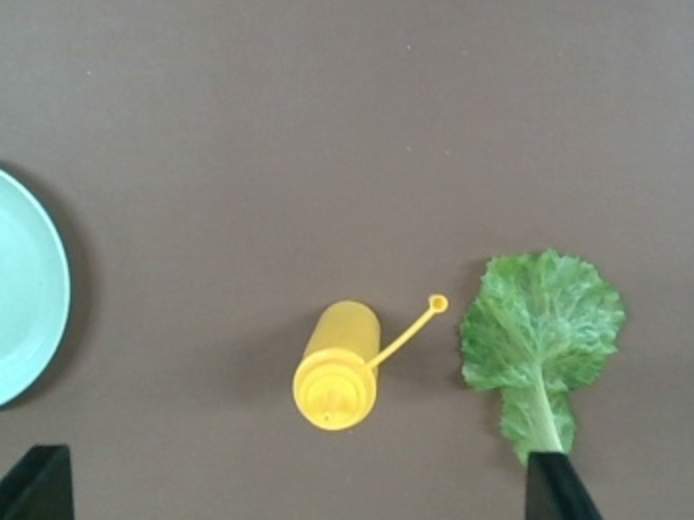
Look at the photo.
For the fingers to line up with the green lettuce leaf, the hand should shift 5.8 inches right.
Counting only the direction the gripper points, the yellow squeeze bottle is ahead of the jaw tips by 10.2 inches.
The green lettuce leaf has a depth from the camera of 21.9 inches.
